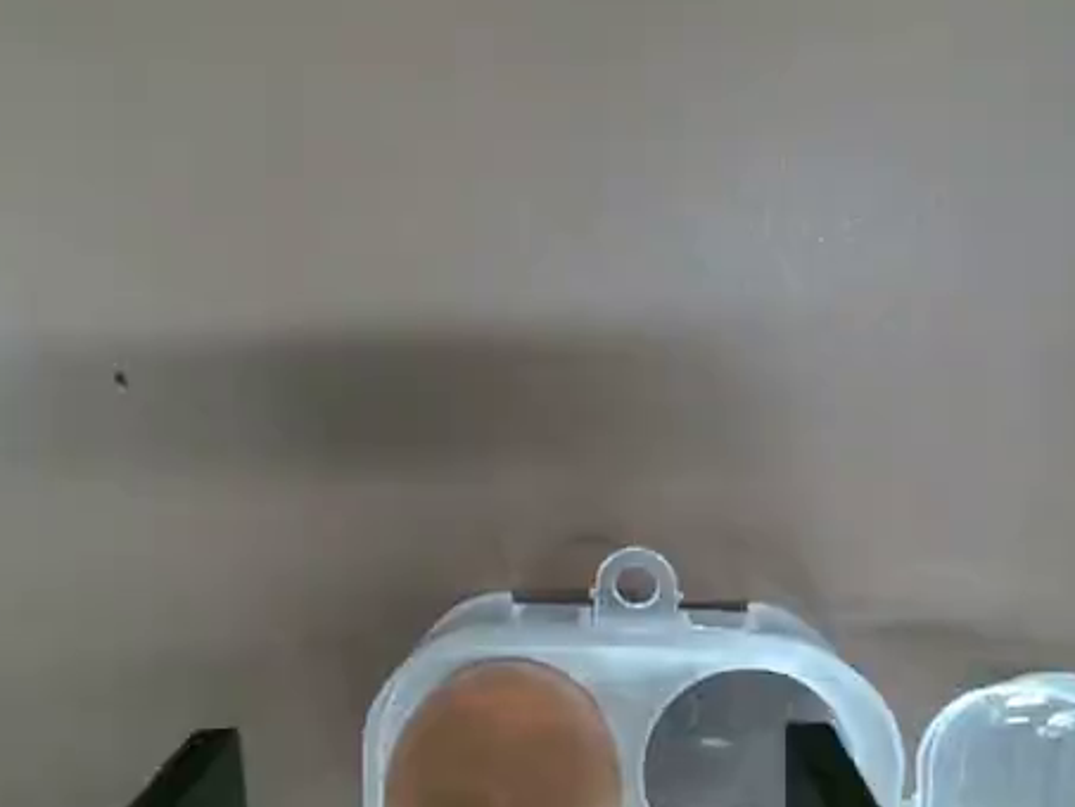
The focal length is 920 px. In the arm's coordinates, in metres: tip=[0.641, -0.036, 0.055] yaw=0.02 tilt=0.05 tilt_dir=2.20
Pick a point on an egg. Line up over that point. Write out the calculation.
Egg: at (501, 786)
Spot straight below the gripper: (526, 710)
Offset right in the image ≈ -0.004 m
Offset up in the image ≈ -0.011 m
Image right, in the arm's axes = (cos(yaw), sin(yaw)) = (cos(0.02), sin(0.02)) = (1.000, 0.020)
Image up, in the arm's axes = (-sin(yaw), cos(yaw)) = (-0.020, 1.000)
Move = offset right * image right + offset up * image up = -0.004 * (1.000, 0.020) + (-0.011) * (-0.020, 1.000) = (-0.004, -0.011) m
Goal = tip + move = (0.641, -0.036) + (-0.004, -0.011) = (0.637, -0.047) m
Distance to move = sqrt((-0.004)^2 + (-0.011)^2) = 0.012 m
Already lined up (within 0.02 m)? 0.012 < 0.02, so yes
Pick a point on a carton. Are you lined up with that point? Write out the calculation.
Carton: at (632, 751)
Spot straight below the gripper: (526, 710)
Offset right in the image ≈ 0.019 m
Offset up in the image ≈ -0.013 m
Image right, in the arm's axes = (cos(yaw), sin(yaw)) = (cos(0.02), sin(0.02)) = (1.000, 0.020)
Image up, in the arm's axes = (-sin(yaw), cos(yaw)) = (-0.020, 1.000)
Move = offset right * image right + offset up * image up = 0.019 * (1.000, 0.020) + (-0.013) * (-0.020, 1.000) = (0.019, -0.013) m
Goal = tip + move = (0.641, -0.036) + (0.019, -0.013) = (0.660, -0.049) m
Distance to move = sqrt(0.019^2 + (-0.013)^2) = 0.023 m
Lined up (within 0.02 m)? 0.023 >= 0.02, so no
